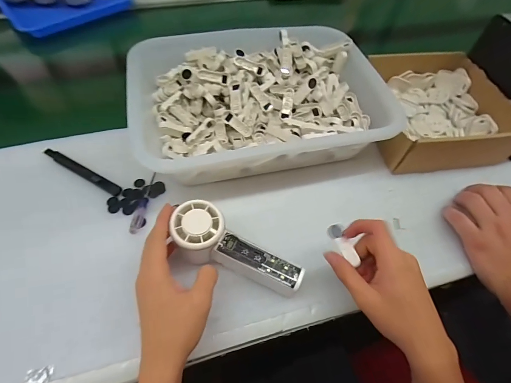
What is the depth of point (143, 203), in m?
0.381
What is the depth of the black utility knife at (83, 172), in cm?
41.0
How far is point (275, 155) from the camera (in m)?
0.414
